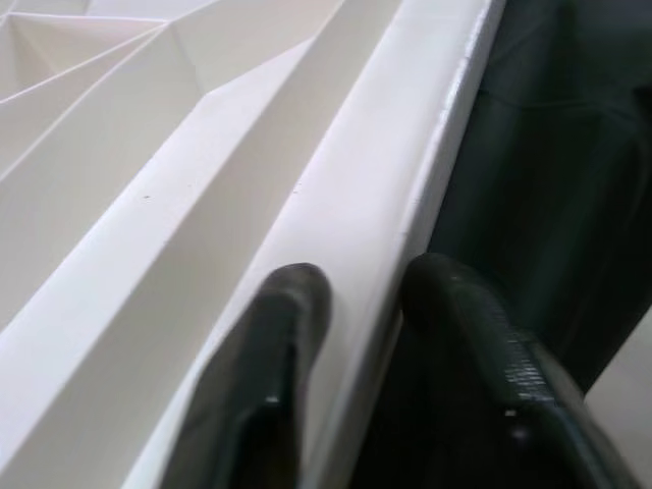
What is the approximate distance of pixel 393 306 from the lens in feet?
0.329

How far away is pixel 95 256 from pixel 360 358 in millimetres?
94

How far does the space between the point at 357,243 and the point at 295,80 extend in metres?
0.076

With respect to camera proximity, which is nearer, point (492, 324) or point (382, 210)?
point (492, 324)

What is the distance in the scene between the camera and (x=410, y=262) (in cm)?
10.5

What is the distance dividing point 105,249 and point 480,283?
0.113 metres

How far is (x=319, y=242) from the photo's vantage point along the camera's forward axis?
0.397ft

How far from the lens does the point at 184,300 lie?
0.104 metres

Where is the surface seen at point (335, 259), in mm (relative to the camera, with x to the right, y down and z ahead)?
(1, 5, 114)

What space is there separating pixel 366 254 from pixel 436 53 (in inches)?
4.17

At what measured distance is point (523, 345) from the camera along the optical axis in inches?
2.40

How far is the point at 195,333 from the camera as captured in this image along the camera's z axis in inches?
4.12

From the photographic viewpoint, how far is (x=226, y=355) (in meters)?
0.064

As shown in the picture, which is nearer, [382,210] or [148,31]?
[382,210]

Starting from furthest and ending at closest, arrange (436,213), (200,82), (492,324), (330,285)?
(200,82), (436,213), (330,285), (492,324)

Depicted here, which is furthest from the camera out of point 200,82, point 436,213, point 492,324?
point 200,82

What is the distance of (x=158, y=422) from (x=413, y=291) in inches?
2.57

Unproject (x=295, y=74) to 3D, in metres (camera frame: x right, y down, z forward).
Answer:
(-0.014, -0.064, 0.157)

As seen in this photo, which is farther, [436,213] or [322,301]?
[436,213]

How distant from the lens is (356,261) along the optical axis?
11.1 cm

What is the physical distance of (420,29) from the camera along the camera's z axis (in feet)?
0.595

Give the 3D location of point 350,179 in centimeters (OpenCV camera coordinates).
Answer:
(0.6, -2.1, 13.7)

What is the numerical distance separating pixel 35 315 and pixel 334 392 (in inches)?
3.81
